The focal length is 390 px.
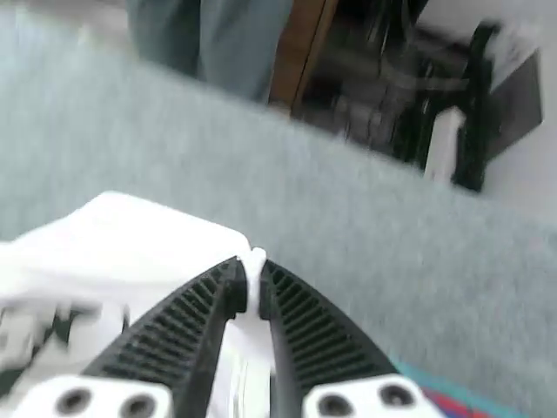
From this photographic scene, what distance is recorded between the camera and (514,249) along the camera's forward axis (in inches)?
15.02

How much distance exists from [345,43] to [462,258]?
1.280 meters

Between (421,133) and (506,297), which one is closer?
(506,297)

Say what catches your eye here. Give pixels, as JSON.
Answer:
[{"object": "white shirt", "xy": [131, 236]}]

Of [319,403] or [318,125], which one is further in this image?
[318,125]

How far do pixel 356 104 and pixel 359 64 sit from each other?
6.96 inches

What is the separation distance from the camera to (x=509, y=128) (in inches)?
38.56

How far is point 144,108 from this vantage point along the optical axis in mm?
386

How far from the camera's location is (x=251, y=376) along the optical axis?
28.9 centimetres

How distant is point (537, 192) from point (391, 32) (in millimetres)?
931

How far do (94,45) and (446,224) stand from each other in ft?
1.297

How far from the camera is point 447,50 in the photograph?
139.1cm

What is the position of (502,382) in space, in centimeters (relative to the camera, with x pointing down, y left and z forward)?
(14.8, -18.9, 32.7)

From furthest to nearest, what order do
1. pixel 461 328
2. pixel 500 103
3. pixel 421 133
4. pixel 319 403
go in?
pixel 421 133, pixel 500 103, pixel 461 328, pixel 319 403

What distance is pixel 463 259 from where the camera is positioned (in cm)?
36.9

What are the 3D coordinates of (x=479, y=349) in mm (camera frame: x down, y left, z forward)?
(123, -174, 336)

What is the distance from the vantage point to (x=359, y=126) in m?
1.341

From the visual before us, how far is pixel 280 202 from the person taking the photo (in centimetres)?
36.5
